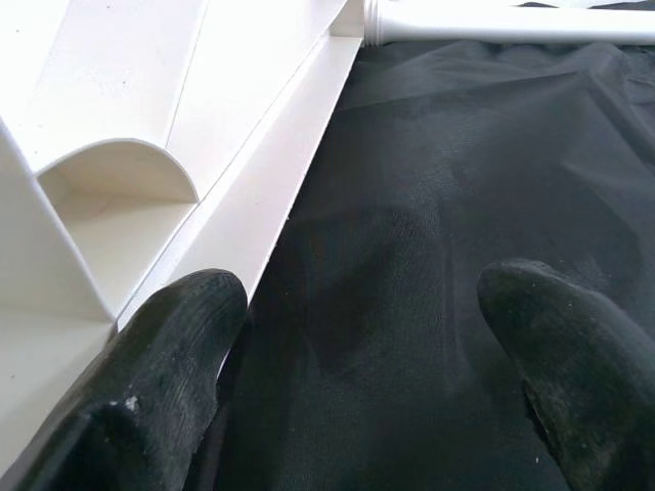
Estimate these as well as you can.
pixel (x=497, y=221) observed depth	199 mm.
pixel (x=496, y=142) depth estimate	258 mm.
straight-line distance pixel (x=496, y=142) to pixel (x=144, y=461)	256 mm.
